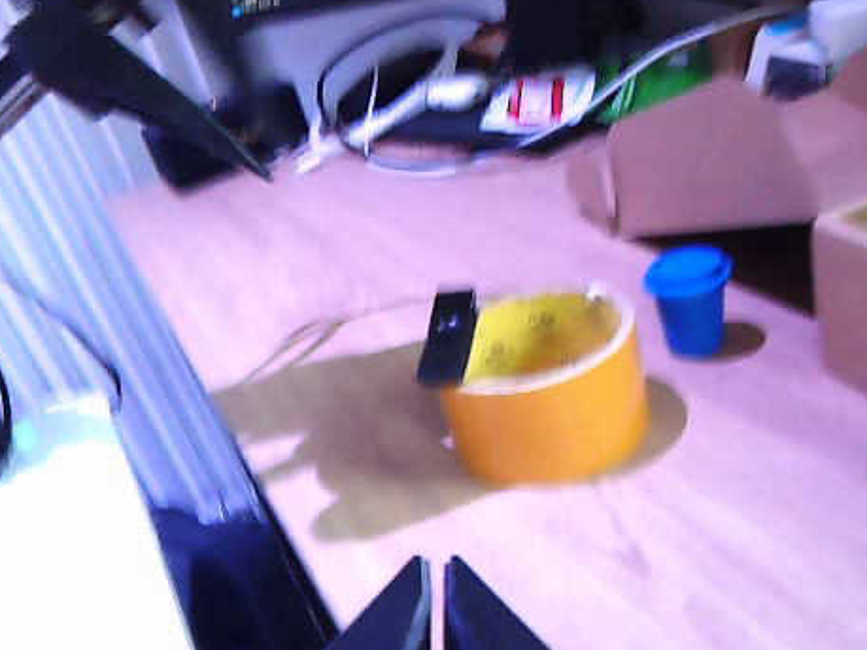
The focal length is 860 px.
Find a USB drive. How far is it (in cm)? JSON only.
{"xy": [450, 337], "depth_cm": 34.9}
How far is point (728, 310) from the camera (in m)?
0.421
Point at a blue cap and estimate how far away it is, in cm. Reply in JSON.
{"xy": [688, 269], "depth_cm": 37.7}
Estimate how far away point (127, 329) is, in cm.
112.5
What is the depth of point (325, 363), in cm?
49.3
